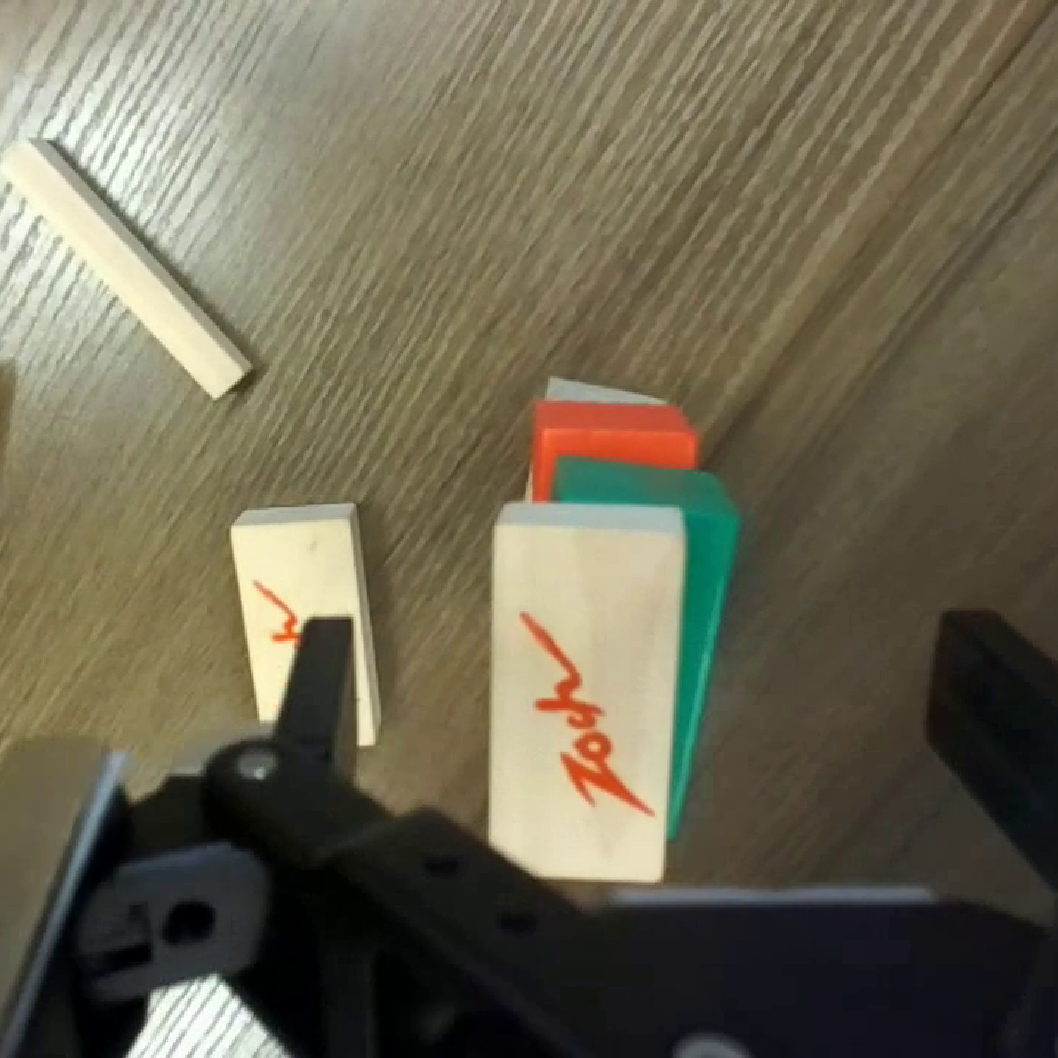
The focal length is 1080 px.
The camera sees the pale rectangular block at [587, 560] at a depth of 17 centimetres.
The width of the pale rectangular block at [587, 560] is 3 centimetres.
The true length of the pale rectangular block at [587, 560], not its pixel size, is 7 centimetres.
